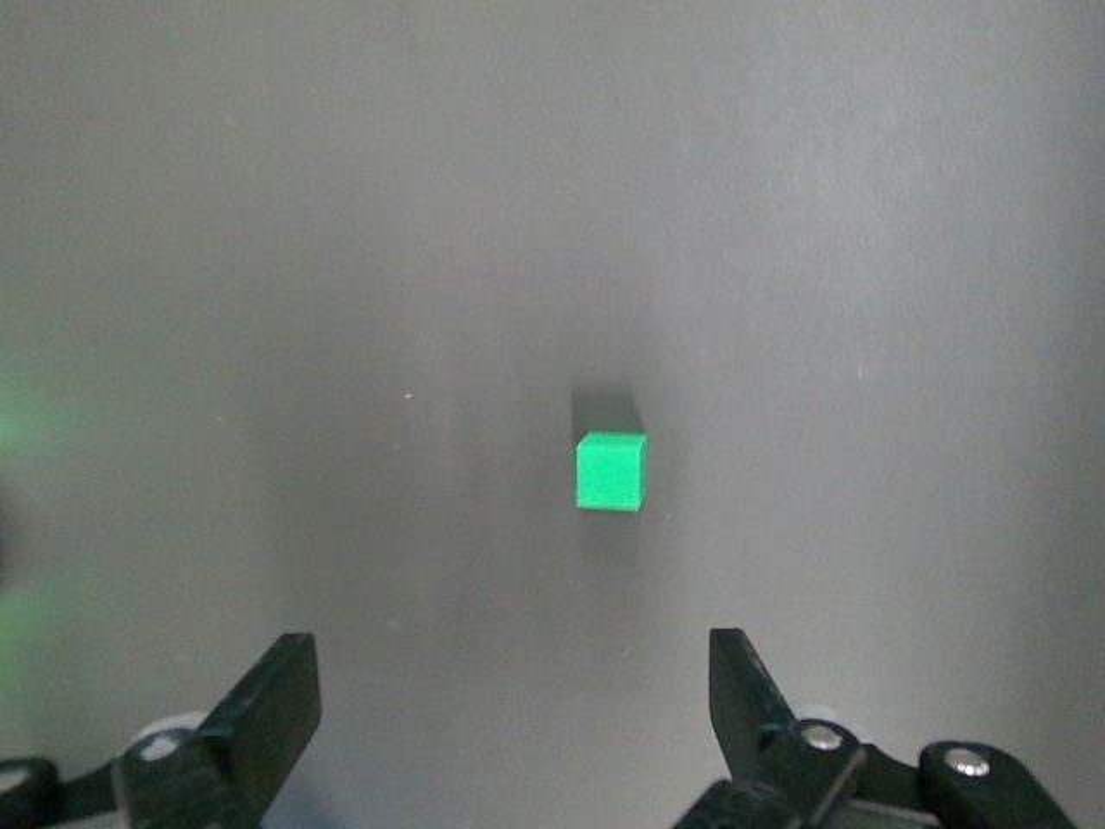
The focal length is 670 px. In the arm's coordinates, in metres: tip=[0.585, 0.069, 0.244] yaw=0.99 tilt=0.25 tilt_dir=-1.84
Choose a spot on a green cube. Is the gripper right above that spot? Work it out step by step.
Green cube: pixel (612, 458)
Spot straight below the gripper: (631, 471)
Offset right in the image ~ -0.012 m
Offset up in the image ~ 0.007 m
Image right, in the arm's axes = (cos(yaw), sin(yaw)) = (cos(0.99), sin(0.99)) = (0.549, 0.836)
Image up, in the arm's axes = (-sin(yaw), cos(yaw)) = (-0.836, 0.549)
Move = offset right * image right + offset up * image up = -0.012 * (0.549, 0.836) + 0.007 * (-0.836, 0.549) = (-0.012, -0.006) m
Target = tip + move = (0.585, 0.069) + (-0.012, -0.006) = (0.573, 0.063) m
Length of the move = sqrt((-0.012)**2 + (-0.006)**2) = 0.013 m
Lined up (within 0.02 m)? 0.013 < 0.02, so yes
